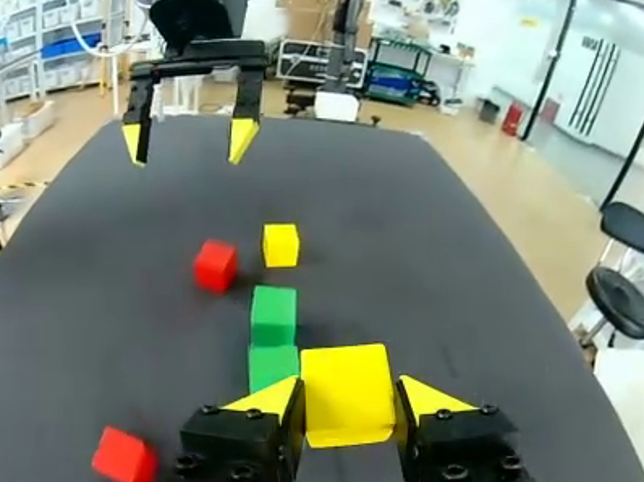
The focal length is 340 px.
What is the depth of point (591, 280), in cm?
92.6
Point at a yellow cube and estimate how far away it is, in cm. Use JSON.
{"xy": [280, 243], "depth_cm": 31.5}
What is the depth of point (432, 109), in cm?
396.6
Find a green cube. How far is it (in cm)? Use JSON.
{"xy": [274, 308], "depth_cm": 21.7}
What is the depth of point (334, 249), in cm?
36.5
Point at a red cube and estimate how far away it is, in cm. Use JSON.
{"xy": [216, 267], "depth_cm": 27.2}
